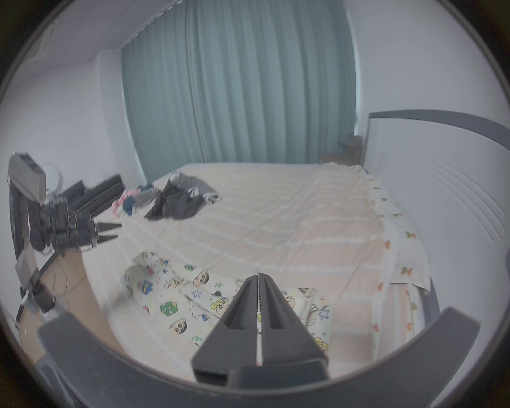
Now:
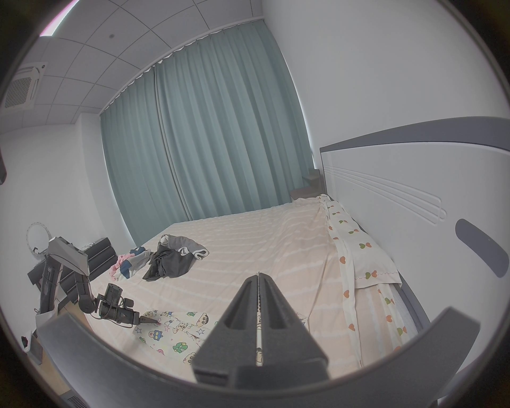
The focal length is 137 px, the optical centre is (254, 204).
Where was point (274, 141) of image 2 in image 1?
[316, 93]
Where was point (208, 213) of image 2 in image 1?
[227, 159]
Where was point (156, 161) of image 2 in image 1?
[177, 96]
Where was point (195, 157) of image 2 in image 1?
[222, 95]
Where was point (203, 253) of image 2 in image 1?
[215, 198]
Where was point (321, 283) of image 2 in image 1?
[358, 266]
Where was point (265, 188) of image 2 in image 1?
[295, 143]
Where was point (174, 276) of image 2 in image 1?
[178, 218]
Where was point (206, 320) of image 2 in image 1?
[206, 278]
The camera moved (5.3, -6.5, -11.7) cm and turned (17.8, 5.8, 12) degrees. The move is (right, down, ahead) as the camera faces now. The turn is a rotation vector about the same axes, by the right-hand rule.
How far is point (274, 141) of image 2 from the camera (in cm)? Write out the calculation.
Same point in image 1: (316, 93)
Lens distortion: too large to triangulate
Depth by eye ≈ 148.3 cm
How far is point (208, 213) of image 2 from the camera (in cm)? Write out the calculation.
Same point in image 1: (227, 159)
Lens distortion: small
Corrected for the turn = (227, 159) rotated by (-17.8, -5.8, -12) degrees = (209, 210)
Disparity in y = 210 - 213 = -3 px, too small to triangulate
Depth by eye ≈ 179.0 cm
